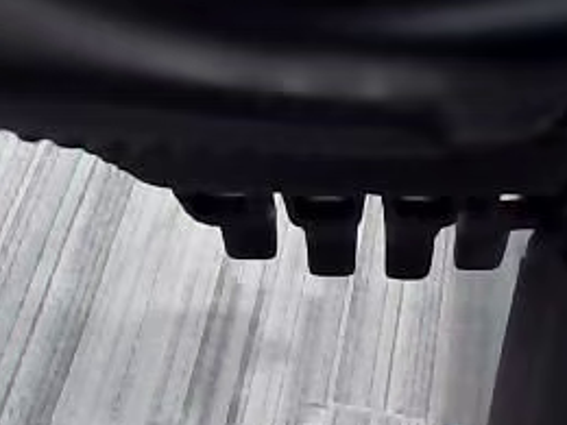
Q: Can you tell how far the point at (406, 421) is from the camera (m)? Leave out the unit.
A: 0.604
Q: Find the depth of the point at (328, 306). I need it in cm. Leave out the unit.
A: 65.9
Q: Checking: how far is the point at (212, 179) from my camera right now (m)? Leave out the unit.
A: 0.078
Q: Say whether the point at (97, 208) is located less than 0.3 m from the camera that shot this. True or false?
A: False.
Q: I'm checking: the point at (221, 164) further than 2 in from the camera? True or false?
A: True.
